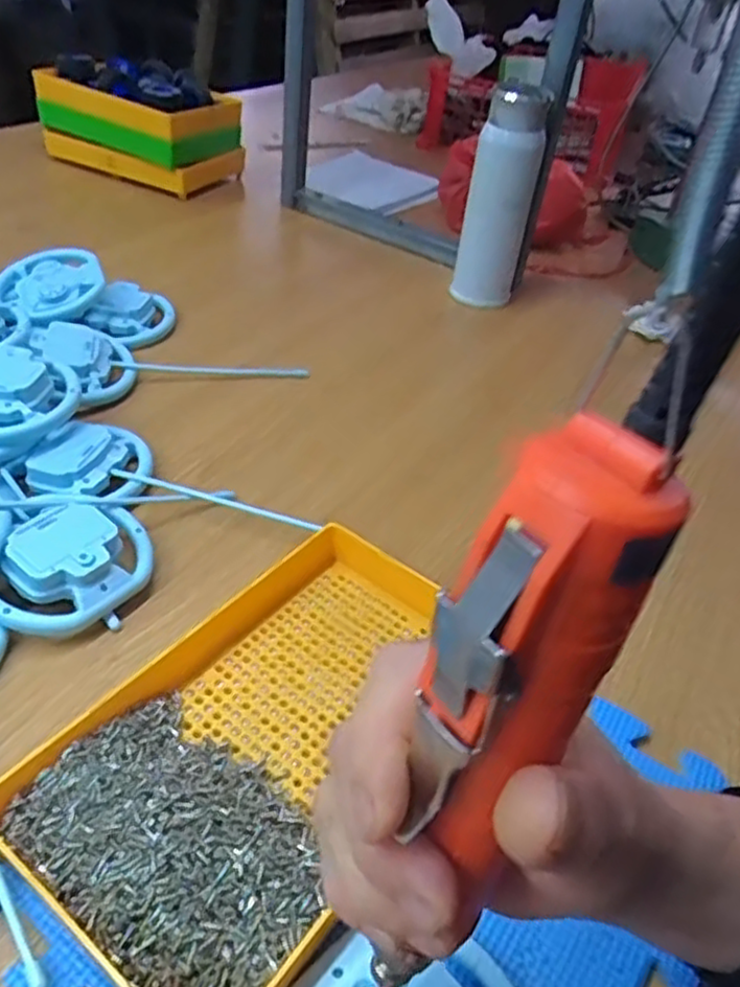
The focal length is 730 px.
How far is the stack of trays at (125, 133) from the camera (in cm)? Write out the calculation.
Opposite edges: (38, 120), (245, 152)
Physical span ≈ 29.1 cm
Span in pixels = sqrt((245 - 38)^2 + (152 - 120)^2) = 209 px
Depth = focal length * physical span / span in pixels = 730 * 29.1 / 209 = 101.6 cm
